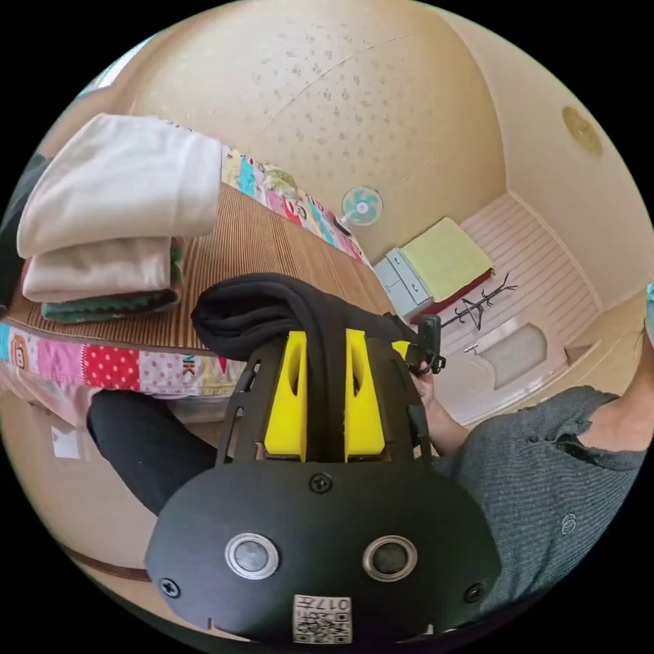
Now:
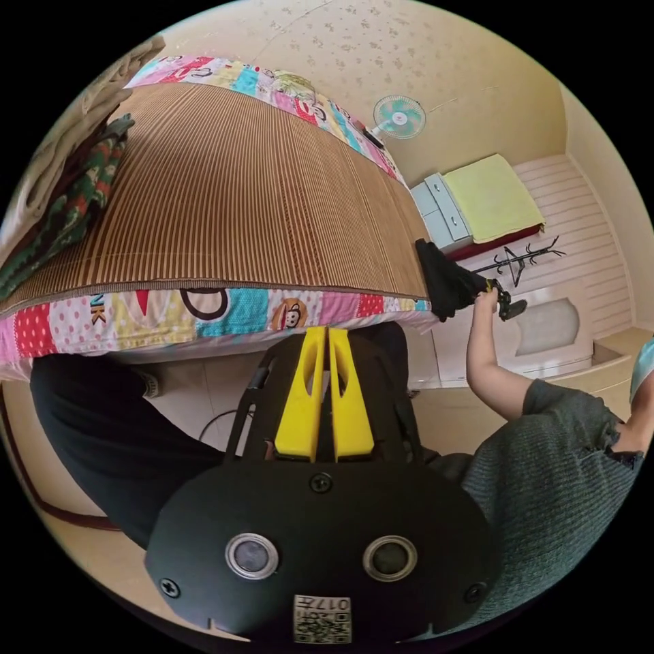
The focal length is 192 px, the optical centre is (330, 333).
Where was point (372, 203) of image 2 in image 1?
[346, 290]
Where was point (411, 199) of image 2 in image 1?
[376, 278]
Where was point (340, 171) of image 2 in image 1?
[322, 268]
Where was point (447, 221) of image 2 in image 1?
[409, 289]
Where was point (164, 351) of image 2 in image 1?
[224, 397]
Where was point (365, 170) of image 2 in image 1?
[339, 262]
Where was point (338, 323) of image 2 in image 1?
hidden
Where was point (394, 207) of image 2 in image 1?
[363, 289]
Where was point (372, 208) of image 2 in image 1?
[347, 295]
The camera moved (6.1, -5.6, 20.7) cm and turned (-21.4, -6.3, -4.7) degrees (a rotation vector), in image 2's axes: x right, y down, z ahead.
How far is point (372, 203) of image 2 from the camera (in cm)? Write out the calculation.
Same point in image 1: (346, 290)
Lens distortion: too large to triangulate
Depth ~ 67.4 cm
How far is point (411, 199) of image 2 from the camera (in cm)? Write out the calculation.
Same point in image 1: (376, 278)
Lens distortion: too large to triangulate
Depth ~ 105.9 cm
